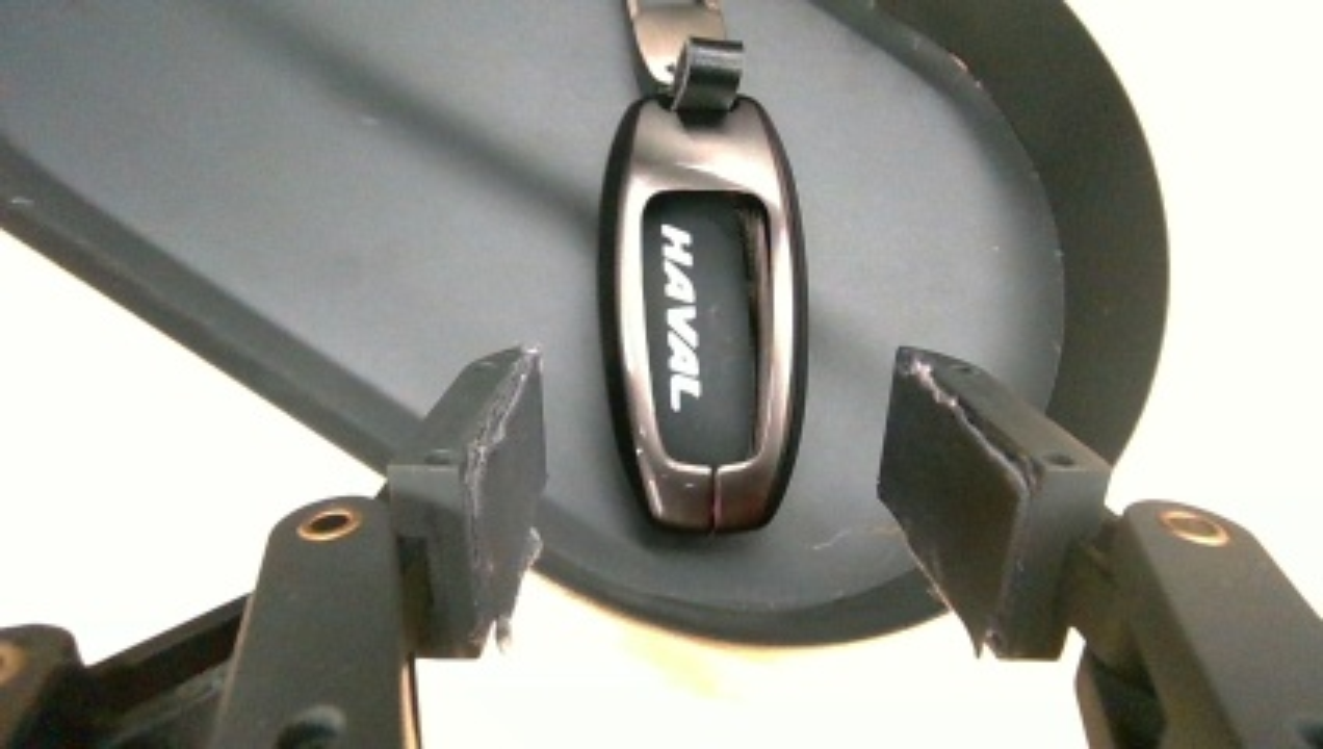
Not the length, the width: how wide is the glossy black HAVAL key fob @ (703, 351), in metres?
0.040 m.
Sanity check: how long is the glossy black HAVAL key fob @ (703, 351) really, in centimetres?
8.6 cm.
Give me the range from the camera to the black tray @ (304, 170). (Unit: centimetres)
15.0 cm.
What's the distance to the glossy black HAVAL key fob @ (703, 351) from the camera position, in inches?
5.4 in.
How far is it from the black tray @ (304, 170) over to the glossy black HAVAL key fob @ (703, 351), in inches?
3.9 in.
